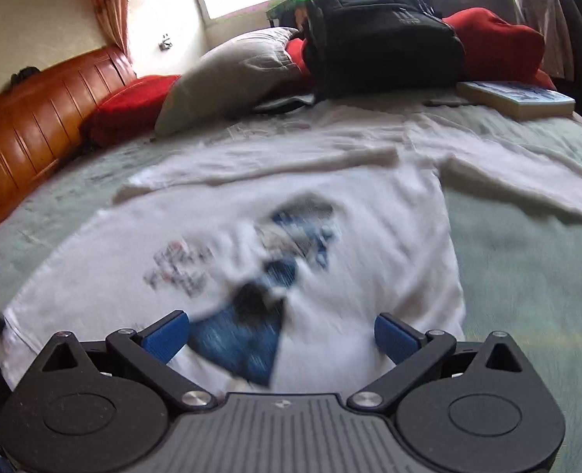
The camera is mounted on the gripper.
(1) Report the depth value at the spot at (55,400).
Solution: roughly 4.1cm
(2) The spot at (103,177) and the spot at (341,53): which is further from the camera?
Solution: the spot at (103,177)
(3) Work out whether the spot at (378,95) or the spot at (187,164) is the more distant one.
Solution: the spot at (378,95)
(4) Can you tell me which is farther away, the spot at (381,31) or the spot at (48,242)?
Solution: the spot at (381,31)
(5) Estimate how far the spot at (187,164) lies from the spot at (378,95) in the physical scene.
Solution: roughly 39.3cm
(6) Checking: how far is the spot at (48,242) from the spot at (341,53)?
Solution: roughly 62.2cm
